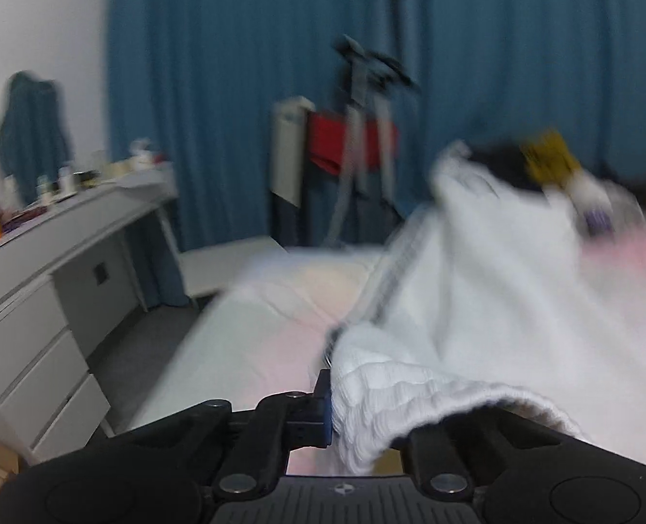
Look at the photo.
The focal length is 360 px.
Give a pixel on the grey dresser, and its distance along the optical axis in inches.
<47, 284>, 34.8 inches
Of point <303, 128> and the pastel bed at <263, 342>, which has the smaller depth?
the pastel bed at <263, 342>
